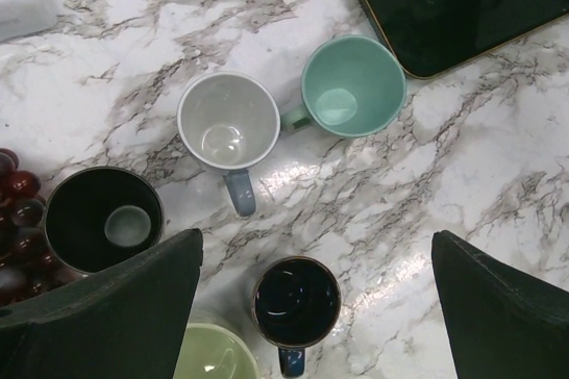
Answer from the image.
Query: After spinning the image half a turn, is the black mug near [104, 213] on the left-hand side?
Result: no
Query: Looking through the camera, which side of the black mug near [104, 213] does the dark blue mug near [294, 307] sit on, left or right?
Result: right
